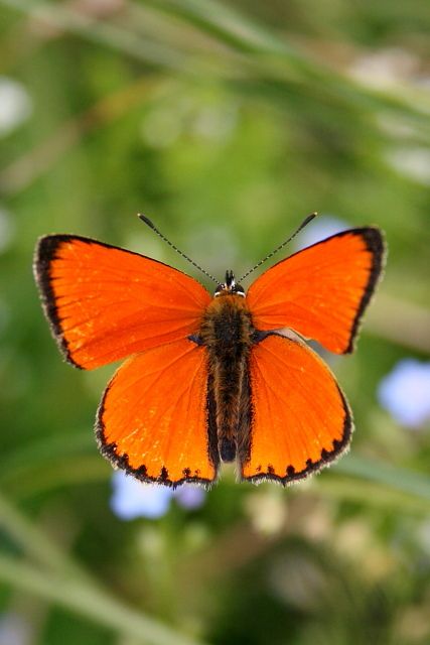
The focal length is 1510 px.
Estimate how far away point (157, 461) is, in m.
0.139
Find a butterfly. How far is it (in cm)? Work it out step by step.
Pixel: (212, 353)
Endpoints: (52, 332), (351, 350)
Apparent size = √((351 - 52)² + (350 - 332)²) = 300 px
True size ≈ 2.8 cm
Depth = focal length · true size / apparent size = 1510 · 2.8 / 300 = 14.1 cm
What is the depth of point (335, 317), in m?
0.139
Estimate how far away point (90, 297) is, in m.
0.142
